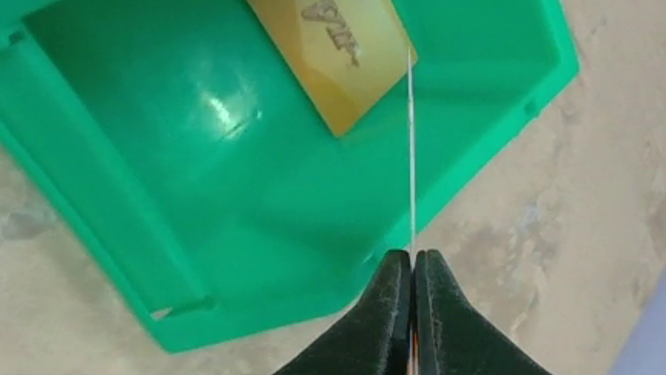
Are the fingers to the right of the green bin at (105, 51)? yes
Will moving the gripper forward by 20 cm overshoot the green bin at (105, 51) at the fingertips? yes
